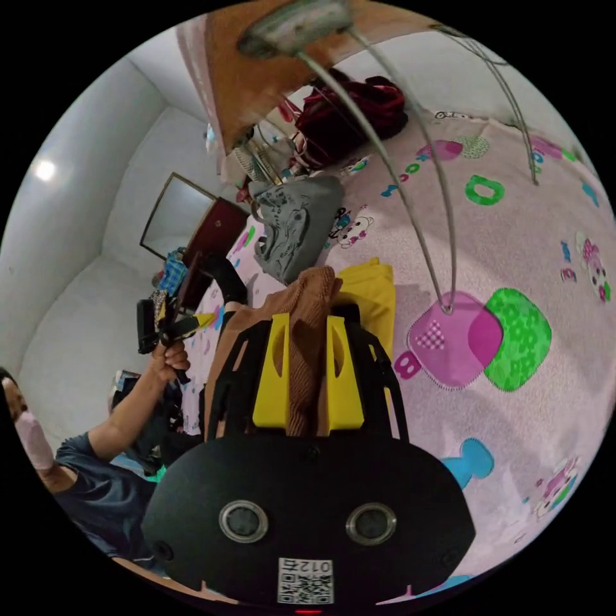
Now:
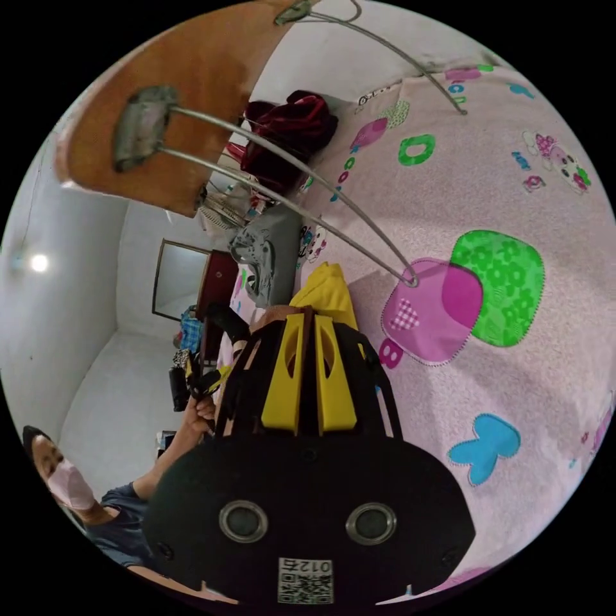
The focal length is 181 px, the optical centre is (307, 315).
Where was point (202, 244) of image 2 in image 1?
[211, 188]
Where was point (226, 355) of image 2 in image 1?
[208, 306]
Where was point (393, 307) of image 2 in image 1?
[423, 325]
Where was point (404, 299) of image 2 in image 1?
[436, 322]
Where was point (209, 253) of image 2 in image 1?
[215, 200]
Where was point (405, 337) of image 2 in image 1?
[427, 355]
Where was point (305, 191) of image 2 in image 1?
[351, 173]
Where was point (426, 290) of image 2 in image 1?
[457, 320]
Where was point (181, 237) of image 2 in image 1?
[193, 175]
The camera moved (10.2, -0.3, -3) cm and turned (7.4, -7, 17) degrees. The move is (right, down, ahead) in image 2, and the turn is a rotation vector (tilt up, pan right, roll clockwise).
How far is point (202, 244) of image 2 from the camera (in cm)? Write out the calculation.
Same point in image 1: (211, 188)
Lens distortion: too large to triangulate
Estimated depth ~ 383.0 cm
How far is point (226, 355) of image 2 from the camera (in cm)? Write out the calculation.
Same point in image 1: (208, 306)
Lens distortion: too large to triangulate
Estimated depth ~ 141.5 cm
